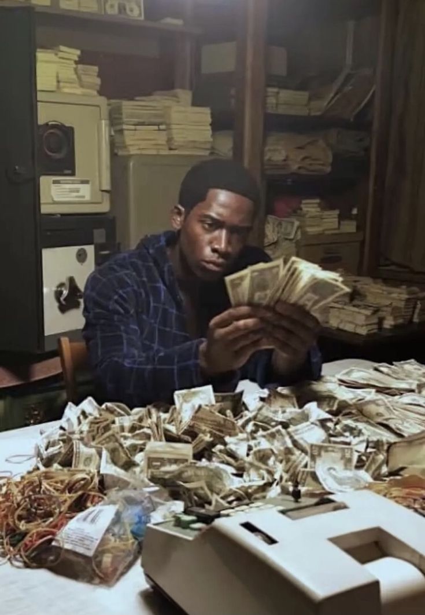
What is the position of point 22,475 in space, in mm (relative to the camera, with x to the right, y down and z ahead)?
(-285, 251, 1163)

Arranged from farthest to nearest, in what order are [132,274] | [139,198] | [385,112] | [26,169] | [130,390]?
[385,112] → [139,198] → [26,169] → [132,274] → [130,390]

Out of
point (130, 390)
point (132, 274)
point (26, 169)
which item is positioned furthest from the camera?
point (26, 169)

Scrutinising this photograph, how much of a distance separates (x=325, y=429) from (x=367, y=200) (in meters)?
2.37

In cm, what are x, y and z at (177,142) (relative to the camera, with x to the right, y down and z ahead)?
(-13, -62, 294)

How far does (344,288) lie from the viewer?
4.39 feet

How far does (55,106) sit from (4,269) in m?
0.58

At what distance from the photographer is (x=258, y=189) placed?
2.01m

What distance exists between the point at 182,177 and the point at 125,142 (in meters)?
0.25

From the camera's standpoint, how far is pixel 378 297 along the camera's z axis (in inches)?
121

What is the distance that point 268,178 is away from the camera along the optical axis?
3.18m

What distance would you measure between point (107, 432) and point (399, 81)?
8.49ft

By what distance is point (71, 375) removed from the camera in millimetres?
1777

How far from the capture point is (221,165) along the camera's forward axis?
1980 millimetres

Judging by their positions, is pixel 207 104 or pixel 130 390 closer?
pixel 130 390

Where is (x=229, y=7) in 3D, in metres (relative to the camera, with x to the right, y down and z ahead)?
(0.07, -1.20, 3.12)

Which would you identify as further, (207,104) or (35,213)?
(207,104)

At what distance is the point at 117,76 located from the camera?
10.6 feet

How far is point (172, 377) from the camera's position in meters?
1.54

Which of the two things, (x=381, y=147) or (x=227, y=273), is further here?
(x=381, y=147)

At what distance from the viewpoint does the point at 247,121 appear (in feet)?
9.75

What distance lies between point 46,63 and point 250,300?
156 centimetres

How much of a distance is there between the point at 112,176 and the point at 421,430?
6.14ft
